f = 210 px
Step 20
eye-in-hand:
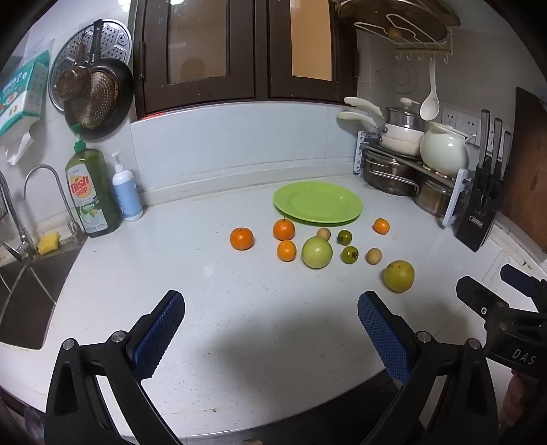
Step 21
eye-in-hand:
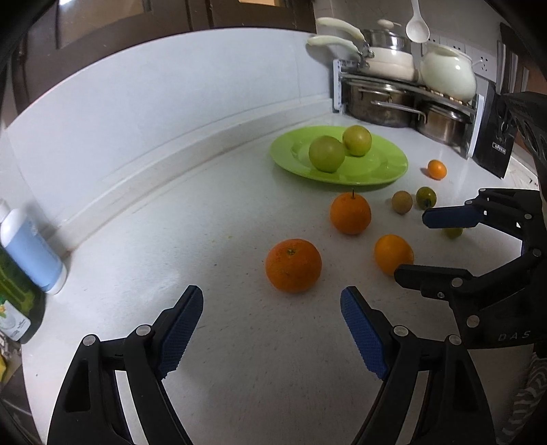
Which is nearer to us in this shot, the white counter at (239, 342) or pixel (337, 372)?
pixel (337, 372)

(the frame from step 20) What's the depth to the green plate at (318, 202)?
I'd say 51.6 cm.

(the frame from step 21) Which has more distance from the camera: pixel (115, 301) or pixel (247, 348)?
Pixel (115, 301), I'd say.

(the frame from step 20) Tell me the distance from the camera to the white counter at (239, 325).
I'd say 24.7 cm.

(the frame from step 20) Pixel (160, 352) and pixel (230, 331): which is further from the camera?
That's pixel (230, 331).

